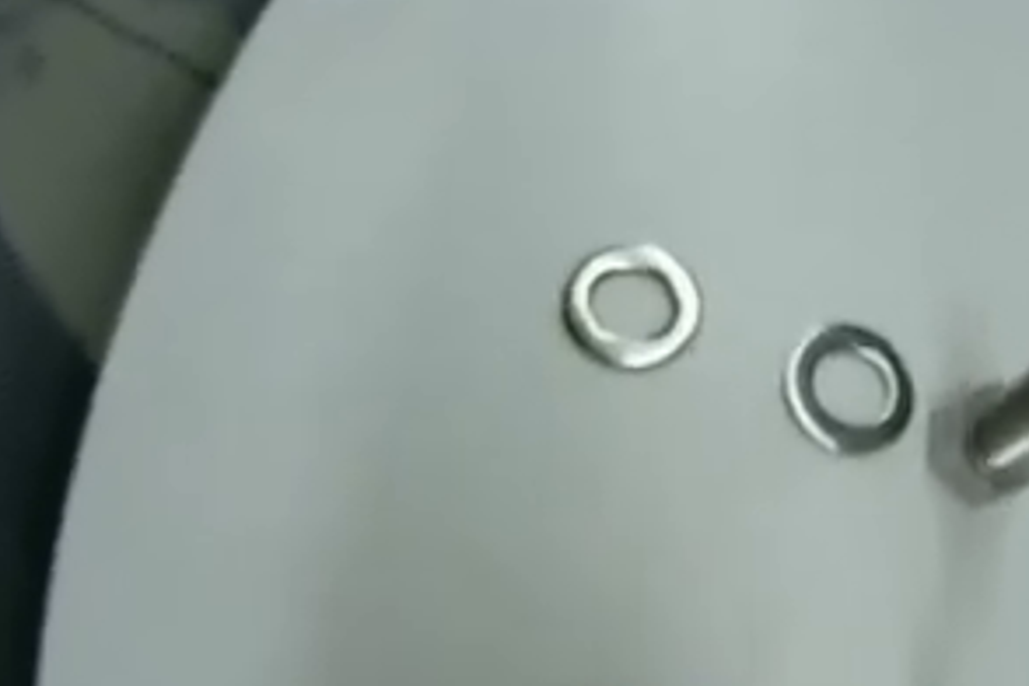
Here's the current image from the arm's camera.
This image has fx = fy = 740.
Looking at the picture, what's the actual width of the small washer at (x=635, y=260)?
[A] 14 cm
[B] 3 cm
[C] 2 cm
[D] 7 cm
[B]
